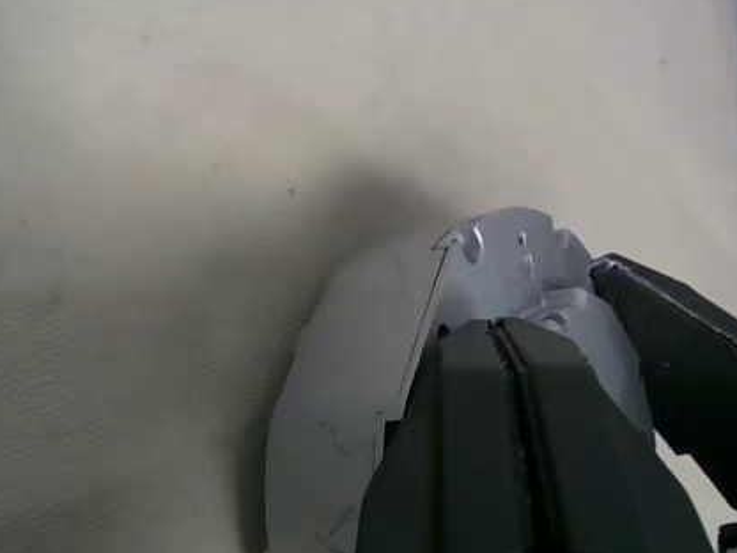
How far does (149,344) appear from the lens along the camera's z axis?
0.101 meters

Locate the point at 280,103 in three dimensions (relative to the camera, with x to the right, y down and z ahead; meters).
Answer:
(-0.016, -0.032, 0.130)

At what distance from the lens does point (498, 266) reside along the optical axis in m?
0.118

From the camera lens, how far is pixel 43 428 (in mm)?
88

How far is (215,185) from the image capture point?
0.378ft

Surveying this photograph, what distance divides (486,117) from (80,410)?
5.47 inches

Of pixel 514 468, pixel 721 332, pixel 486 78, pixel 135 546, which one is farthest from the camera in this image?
pixel 486 78

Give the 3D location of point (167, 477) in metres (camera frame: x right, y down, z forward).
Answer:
(-0.028, 0.029, 0.100)

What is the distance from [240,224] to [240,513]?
4.6 cm

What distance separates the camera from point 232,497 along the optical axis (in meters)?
0.108

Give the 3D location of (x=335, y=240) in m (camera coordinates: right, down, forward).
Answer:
(-0.006, -0.007, 0.135)

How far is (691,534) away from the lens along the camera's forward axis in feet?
0.200

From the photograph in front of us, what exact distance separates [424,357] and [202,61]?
6.2 cm

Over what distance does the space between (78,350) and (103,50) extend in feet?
0.143

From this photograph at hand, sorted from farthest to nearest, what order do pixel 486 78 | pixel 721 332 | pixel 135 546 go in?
pixel 486 78, pixel 721 332, pixel 135 546

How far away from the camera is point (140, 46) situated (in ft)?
0.355

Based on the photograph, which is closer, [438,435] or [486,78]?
[438,435]

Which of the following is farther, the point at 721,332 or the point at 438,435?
the point at 721,332

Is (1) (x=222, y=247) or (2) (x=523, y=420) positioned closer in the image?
(2) (x=523, y=420)

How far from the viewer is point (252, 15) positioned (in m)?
0.129

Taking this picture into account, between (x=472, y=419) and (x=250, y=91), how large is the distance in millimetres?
80

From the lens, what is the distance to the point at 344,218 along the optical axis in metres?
0.139
